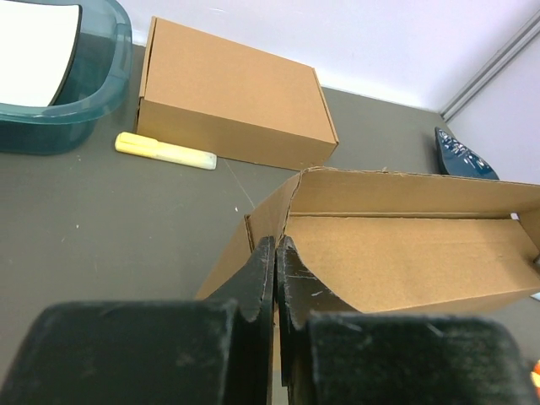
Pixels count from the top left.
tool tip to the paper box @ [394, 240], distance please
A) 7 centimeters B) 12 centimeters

B) 12 centimeters

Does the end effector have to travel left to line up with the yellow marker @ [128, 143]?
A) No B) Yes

B) Yes

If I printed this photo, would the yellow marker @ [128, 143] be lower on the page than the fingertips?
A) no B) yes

A) no

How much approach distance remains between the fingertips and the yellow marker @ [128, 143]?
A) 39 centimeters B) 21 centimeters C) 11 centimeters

B) 21 centimeters

